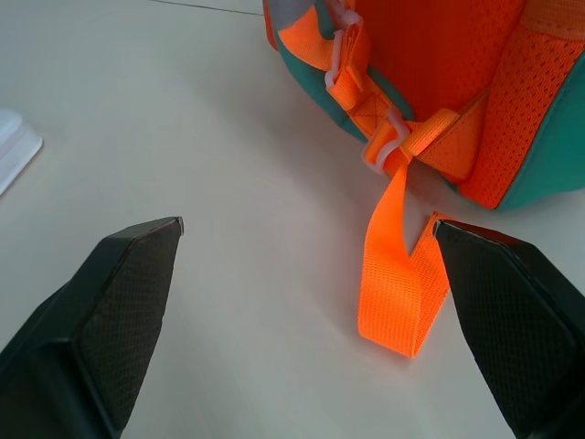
the point at (510, 133)-the point at (124, 397) closer to camera:
The point at (124, 397)
the point at (138, 291)-the point at (241, 177) closer to camera:
The point at (138, 291)
the point at (343, 108)-the point at (482, 352) closer to camera:
The point at (482, 352)
the point at (138, 291) to the point at (124, 397) dist:
0.8in
the point at (514, 390) depth estimate:
2.6in
